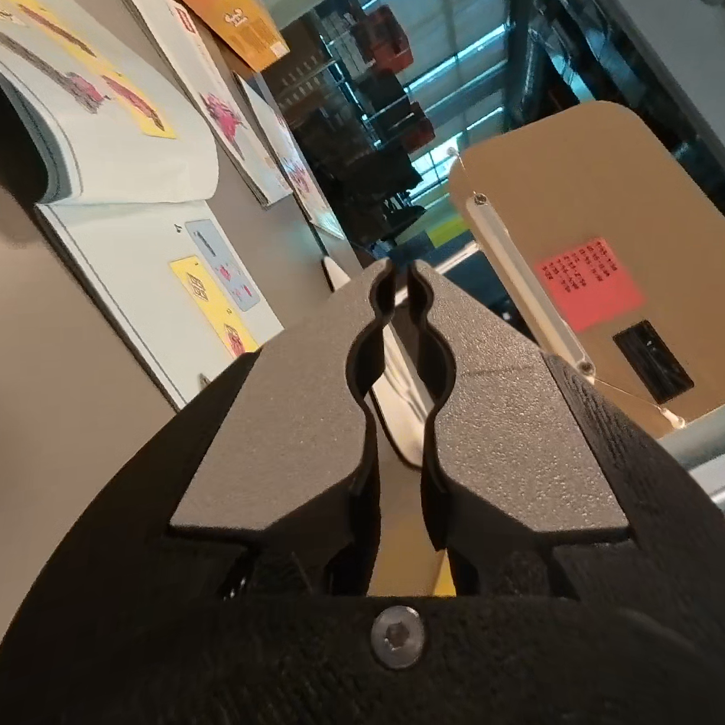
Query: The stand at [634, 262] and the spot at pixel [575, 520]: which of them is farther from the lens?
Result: stand at [634, 262]
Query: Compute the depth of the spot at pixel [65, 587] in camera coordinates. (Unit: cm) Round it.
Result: 7
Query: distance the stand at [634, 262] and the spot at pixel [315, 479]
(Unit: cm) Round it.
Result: 47
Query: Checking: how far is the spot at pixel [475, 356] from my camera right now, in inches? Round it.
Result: 4
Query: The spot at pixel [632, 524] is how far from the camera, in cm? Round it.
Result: 6
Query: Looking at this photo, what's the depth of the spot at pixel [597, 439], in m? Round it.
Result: 0.08
